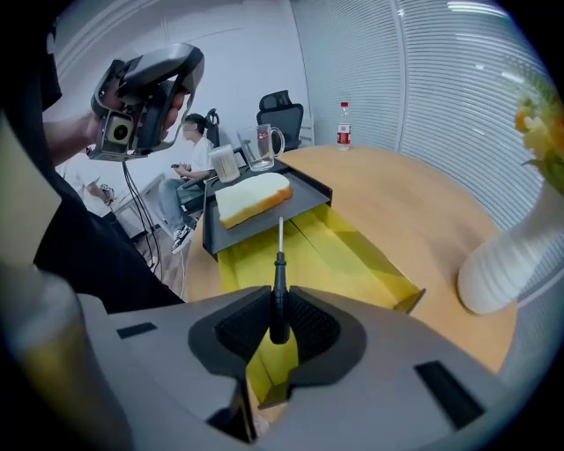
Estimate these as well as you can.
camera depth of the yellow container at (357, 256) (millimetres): 191
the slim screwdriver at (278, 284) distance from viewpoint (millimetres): 110
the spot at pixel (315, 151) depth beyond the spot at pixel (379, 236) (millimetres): 392
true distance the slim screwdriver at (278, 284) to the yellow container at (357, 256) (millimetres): 145
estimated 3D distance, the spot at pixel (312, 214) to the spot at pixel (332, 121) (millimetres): 1285
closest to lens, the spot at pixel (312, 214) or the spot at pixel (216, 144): spot at pixel (312, 214)
